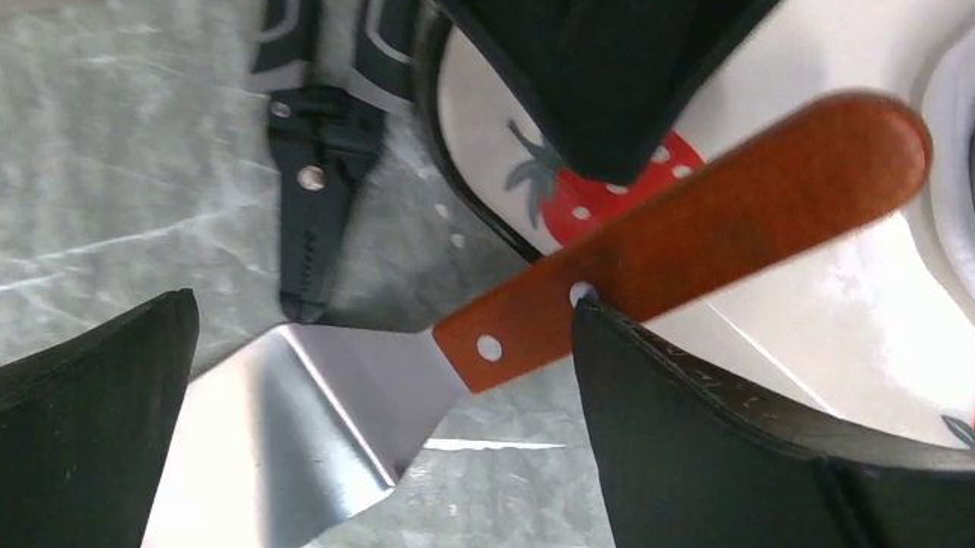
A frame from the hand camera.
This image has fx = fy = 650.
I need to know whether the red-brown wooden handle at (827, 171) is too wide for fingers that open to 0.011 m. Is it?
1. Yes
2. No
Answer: 1
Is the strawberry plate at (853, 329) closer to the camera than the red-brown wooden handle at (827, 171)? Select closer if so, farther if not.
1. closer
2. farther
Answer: 2
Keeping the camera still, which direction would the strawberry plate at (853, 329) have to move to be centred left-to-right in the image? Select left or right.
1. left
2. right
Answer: 1
